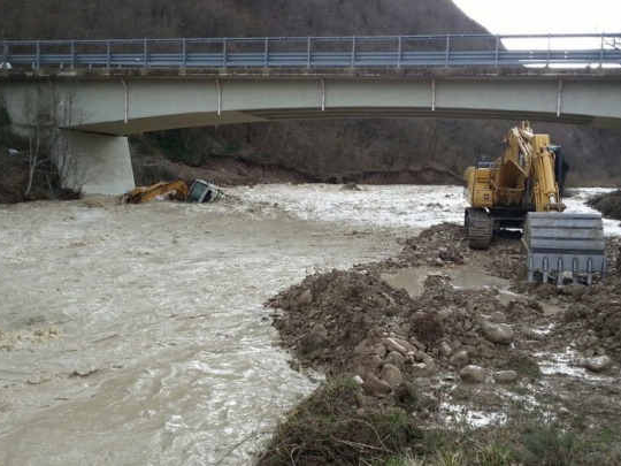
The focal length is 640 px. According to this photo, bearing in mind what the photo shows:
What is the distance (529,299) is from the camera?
10785 mm

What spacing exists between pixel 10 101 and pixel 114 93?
19.1ft

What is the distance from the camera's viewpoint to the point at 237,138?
55171 mm

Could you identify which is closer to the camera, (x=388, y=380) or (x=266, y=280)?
(x=388, y=380)

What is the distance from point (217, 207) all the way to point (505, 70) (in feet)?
44.3

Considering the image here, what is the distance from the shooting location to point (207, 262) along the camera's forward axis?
53.1 feet

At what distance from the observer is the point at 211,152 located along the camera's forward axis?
163 feet

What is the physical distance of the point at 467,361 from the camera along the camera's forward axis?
298 inches

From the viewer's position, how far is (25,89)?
3044 cm

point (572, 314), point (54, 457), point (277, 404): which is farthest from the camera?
point (572, 314)

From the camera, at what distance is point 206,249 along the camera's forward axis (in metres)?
18.5

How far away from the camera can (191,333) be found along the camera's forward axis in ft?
32.3

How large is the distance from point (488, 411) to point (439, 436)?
1094mm

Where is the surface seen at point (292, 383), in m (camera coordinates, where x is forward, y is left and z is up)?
(7.65, 0.21, -1.79)

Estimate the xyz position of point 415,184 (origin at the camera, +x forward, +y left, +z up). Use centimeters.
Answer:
(6484, -1065, 489)

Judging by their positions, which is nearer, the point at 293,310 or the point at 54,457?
the point at 54,457

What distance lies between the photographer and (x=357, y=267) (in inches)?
579

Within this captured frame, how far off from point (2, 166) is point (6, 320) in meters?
19.3

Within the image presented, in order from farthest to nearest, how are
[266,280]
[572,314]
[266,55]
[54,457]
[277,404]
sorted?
[266,55]
[266,280]
[572,314]
[277,404]
[54,457]

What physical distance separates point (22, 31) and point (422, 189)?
1269 inches

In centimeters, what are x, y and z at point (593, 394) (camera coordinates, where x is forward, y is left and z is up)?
(677, -301, -171)

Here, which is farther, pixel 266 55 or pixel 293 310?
pixel 266 55

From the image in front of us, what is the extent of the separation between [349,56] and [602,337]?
18.8m
